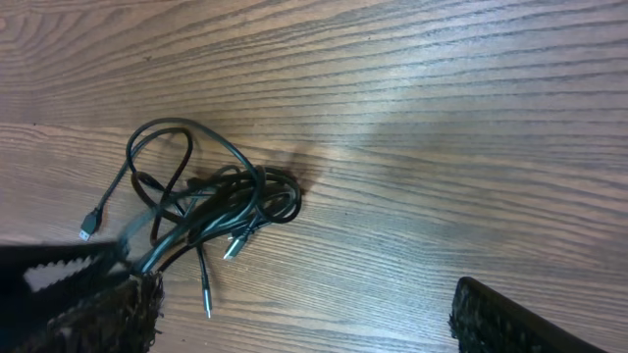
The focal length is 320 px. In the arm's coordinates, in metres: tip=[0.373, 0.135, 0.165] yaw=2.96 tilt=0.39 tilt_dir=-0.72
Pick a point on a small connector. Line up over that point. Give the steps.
Small connector: pixel (90, 226)
Spot straight below the gripper: (384, 171)
Error right in the picture ≈ -0.352 m
Error up in the picture ≈ -0.098 m
Picture right, in the arm's axes = (cos(yaw), sin(yaw)) = (cos(2.96), sin(2.96)) = (-0.984, 0.181)
Picture up, in the arm's axes = (-sin(yaw), cos(yaw)) = (-0.181, -0.984)
Move = error right · picture right + error up · picture up = -0.352 · (-0.984, 0.181) + (-0.098) · (-0.181, -0.984) = (0.364, 0.033) m
Target = tip + move = (0.373, 0.135) + (0.364, 0.033) = (0.737, 0.168) m
Length of the move = √(0.364² + 0.033²) = 0.365 m
Lined up to begin with (within 0.02 m)? 0.365 ≥ 0.02, so no
